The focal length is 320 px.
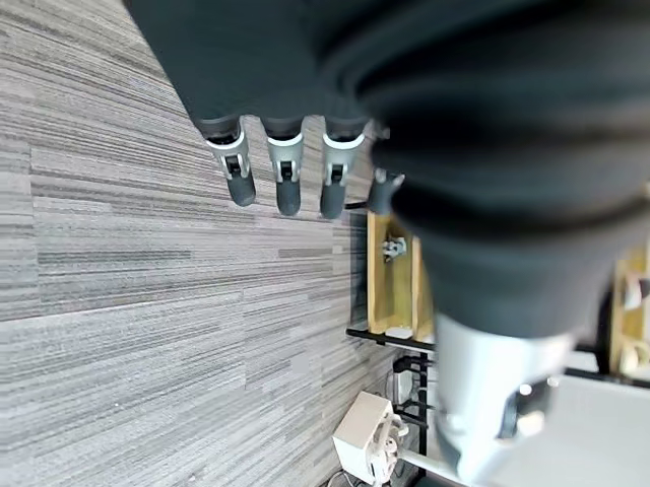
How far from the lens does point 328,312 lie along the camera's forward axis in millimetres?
1181

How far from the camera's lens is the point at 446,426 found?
6.6 cm

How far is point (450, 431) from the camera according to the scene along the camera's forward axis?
66mm

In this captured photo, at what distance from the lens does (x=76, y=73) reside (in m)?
0.531

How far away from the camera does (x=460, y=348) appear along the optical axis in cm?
5.8

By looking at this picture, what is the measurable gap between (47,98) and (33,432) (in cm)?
54.7

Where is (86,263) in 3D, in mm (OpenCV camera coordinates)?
(-436, 0, 562)

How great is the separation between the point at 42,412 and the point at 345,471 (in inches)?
44.87

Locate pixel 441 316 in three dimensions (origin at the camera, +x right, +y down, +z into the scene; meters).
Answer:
(0.021, 0.010, 0.061)

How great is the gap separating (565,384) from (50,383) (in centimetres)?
198.9

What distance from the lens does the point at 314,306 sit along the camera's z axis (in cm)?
110.9

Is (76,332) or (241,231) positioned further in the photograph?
(241,231)

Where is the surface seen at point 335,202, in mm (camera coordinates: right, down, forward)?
(2, -32, 164)

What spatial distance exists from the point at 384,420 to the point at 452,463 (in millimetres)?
1343

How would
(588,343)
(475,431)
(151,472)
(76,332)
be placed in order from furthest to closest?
(588,343), (151,472), (76,332), (475,431)

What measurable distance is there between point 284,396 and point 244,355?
9.22 inches

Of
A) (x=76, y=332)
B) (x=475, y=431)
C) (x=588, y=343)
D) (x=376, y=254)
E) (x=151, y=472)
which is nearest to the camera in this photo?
(x=475, y=431)

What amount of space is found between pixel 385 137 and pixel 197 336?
0.787 meters

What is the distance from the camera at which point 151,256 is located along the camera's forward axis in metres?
0.655

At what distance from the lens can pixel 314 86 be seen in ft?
0.226

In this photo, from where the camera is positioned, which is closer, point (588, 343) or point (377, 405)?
point (588, 343)

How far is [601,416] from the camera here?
149.3 centimetres

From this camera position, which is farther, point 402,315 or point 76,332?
point 402,315
